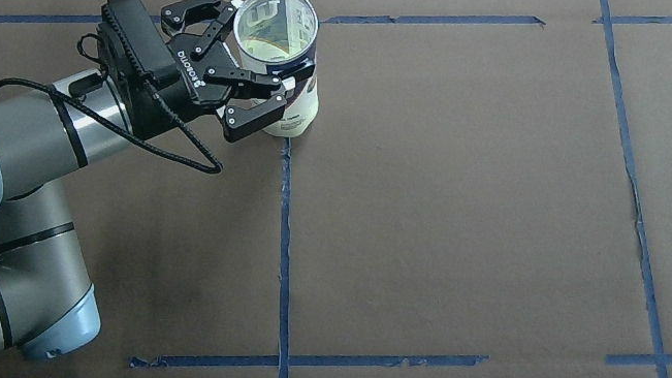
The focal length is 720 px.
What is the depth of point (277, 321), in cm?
76.8
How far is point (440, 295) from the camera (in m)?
0.784
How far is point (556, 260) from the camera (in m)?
0.795
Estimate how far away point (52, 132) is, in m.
0.569
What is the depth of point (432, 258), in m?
0.794
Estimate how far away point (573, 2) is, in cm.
90.7
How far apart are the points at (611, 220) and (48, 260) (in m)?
0.601
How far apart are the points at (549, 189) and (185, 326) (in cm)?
43.3
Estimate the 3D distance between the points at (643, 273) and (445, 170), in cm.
23.9
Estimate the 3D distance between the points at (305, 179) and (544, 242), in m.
0.275
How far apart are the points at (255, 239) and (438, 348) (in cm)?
22.7
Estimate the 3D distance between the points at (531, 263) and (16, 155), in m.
0.544
